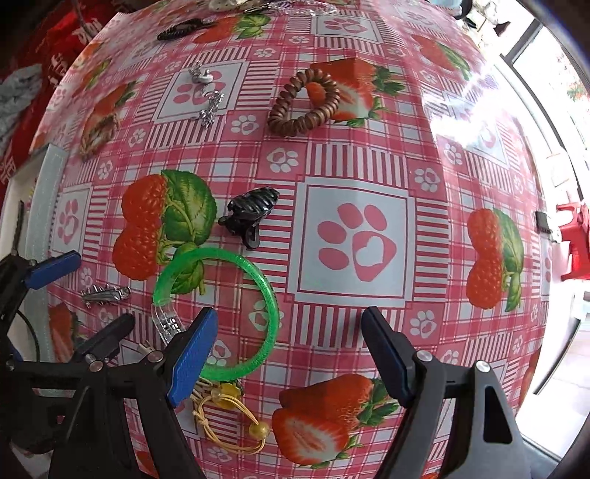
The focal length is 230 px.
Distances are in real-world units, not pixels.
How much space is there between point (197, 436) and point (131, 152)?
0.23 metres

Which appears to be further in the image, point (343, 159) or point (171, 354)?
point (343, 159)

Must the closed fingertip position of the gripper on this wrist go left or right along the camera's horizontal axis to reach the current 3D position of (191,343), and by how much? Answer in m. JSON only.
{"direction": "left", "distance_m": 0.042}

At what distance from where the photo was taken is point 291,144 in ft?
0.44

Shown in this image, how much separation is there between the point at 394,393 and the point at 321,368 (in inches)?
2.35

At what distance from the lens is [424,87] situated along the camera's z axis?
5.38 inches

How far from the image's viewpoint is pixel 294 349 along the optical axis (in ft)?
0.40

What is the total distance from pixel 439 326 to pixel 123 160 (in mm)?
270

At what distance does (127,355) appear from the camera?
127 mm

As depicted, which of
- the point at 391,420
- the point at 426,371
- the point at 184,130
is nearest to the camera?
the point at 426,371

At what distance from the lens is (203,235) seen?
13.2 centimetres

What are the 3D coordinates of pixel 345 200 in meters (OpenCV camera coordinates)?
(0.033, -0.030, 0.129)

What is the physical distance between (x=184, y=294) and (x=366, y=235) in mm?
116

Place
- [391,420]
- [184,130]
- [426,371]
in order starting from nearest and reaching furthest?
[426,371] → [391,420] → [184,130]

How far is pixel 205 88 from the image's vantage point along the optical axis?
14.5 cm

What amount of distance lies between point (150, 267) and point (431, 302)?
18.5cm

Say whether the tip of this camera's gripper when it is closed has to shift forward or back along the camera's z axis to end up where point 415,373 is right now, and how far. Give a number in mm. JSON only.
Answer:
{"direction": "back", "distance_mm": 64}

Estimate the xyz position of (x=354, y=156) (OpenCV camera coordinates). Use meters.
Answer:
(0.041, -0.061, 0.131)

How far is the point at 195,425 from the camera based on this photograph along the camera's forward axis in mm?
121

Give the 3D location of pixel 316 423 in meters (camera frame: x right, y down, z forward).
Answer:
(0.018, 0.112, 0.116)

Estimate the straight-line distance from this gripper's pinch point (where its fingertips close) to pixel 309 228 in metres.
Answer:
0.05

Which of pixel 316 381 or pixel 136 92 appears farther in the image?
pixel 136 92

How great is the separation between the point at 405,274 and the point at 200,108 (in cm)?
18.9

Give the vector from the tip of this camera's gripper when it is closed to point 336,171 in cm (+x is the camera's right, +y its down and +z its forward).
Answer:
(2.8, -8.6, 0.2)

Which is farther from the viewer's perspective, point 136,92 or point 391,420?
point 136,92

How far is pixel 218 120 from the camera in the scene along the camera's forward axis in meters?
0.14

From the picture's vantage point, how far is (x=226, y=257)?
0.12m
